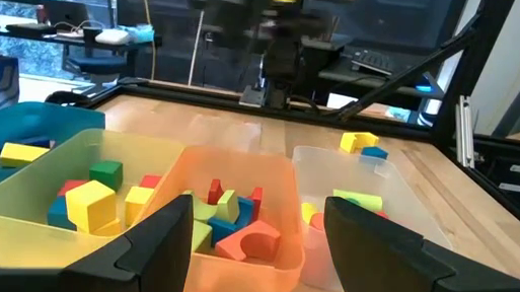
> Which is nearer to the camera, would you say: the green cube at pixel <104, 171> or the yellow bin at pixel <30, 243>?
The yellow bin.
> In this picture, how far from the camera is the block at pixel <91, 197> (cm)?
Approximately 28.3cm.
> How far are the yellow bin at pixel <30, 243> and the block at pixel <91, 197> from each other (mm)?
Approximately 58mm.
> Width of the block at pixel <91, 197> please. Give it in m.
Approximately 0.045m.
